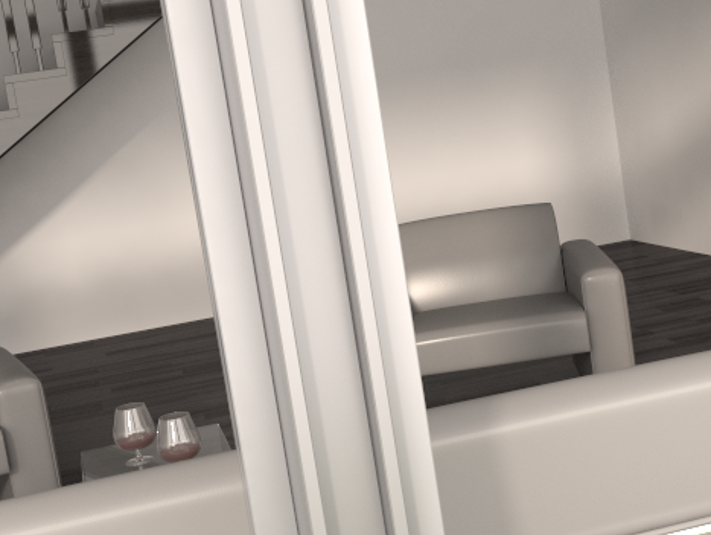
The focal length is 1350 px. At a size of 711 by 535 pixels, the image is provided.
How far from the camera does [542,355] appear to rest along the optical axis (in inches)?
180

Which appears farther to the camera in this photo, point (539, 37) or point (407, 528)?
point (539, 37)

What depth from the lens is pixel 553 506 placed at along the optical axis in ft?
7.57

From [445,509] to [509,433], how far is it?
17cm

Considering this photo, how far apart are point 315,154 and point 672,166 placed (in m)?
6.78

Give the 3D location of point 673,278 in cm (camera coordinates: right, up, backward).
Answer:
(173, -6, -724)

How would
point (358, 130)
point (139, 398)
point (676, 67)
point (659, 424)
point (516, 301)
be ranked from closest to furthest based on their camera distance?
point (358, 130) → point (659, 424) → point (516, 301) → point (139, 398) → point (676, 67)

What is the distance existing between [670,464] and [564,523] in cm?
21

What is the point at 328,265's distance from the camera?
5.39 ft

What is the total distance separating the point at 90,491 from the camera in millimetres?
2138

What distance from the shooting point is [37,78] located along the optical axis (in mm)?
7100

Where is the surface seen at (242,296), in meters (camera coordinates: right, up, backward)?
(-0.14, -0.04, -1.70)

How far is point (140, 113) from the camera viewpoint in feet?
26.9

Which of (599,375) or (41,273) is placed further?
(41,273)

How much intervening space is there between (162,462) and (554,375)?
221 cm

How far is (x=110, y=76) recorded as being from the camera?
26.7ft

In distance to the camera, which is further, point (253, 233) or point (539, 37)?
point (539, 37)

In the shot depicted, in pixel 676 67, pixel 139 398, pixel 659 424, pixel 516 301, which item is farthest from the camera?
pixel 676 67

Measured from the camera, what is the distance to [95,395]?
21.5 feet

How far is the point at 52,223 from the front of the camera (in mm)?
8166

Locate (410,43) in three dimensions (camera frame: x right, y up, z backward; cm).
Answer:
(35, 141, -850)

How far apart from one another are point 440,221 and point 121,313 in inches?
138

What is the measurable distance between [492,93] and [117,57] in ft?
7.74
